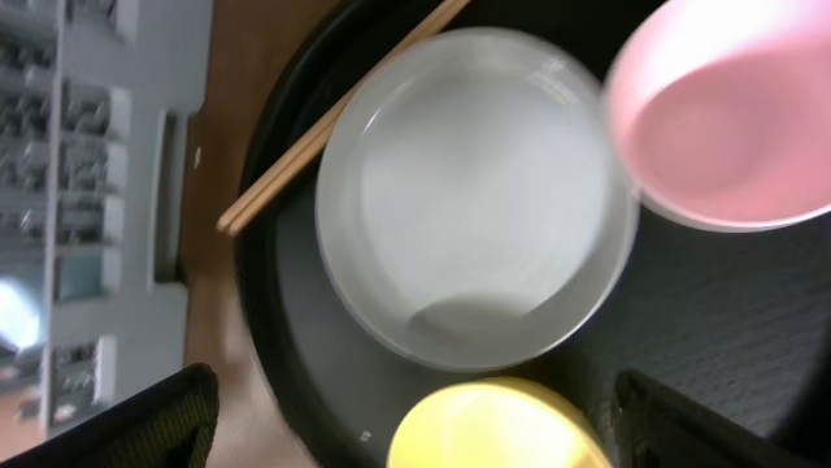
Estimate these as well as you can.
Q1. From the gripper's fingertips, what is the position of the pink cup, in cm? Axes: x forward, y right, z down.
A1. (9.6, 14.1, -10.5)

